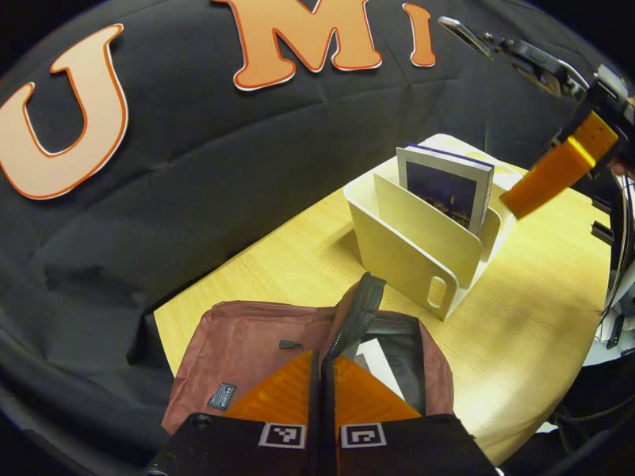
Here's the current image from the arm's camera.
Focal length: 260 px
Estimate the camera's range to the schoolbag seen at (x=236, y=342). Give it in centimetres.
32.6
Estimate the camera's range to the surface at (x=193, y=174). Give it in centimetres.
41.0
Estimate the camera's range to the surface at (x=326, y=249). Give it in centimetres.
57.0
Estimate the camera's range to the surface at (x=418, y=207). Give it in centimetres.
39.7
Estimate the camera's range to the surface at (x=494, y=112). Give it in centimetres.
92.2
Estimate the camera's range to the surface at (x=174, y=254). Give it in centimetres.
49.1
